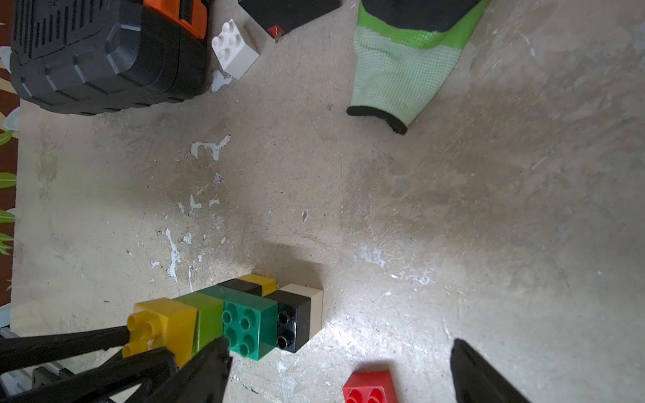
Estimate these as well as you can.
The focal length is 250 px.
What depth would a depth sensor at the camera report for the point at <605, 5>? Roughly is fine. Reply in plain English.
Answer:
It's roughly 14 centimetres from the lens.
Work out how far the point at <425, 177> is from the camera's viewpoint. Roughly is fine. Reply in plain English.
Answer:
Approximately 18 centimetres.
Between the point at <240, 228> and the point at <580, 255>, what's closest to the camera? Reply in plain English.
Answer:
The point at <580, 255>, by the look of it.
